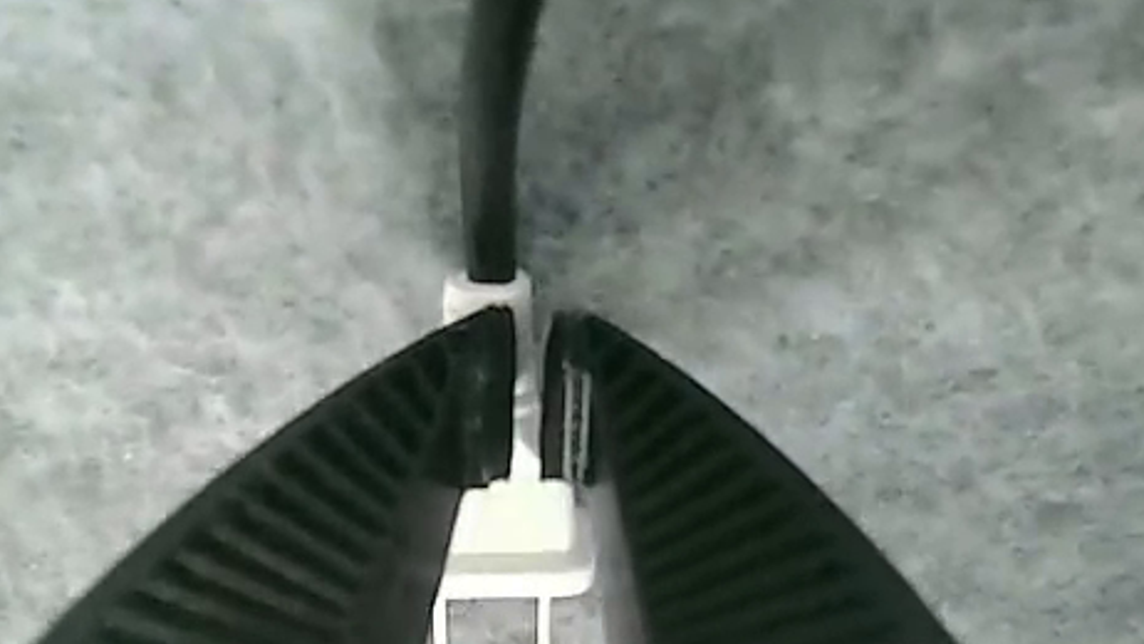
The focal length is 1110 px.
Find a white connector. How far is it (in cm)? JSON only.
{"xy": [521, 533], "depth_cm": 12.4}
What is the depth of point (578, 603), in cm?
14.7
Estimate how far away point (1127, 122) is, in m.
0.110
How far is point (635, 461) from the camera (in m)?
0.102
